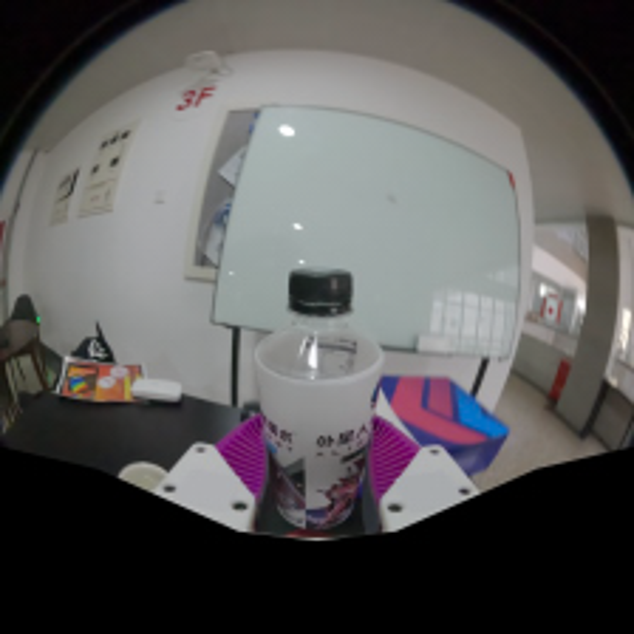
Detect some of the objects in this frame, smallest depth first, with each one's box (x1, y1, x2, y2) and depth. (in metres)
1. white paper cup: [119, 461, 167, 492], 0.206 m
2. white eraser: [133, 379, 181, 402], 0.454 m
3. colorful box: [376, 376, 509, 476], 0.463 m
4. glass whiteboard: [212, 108, 521, 357], 0.787 m
5. white eraser: [416, 334, 456, 354], 0.804 m

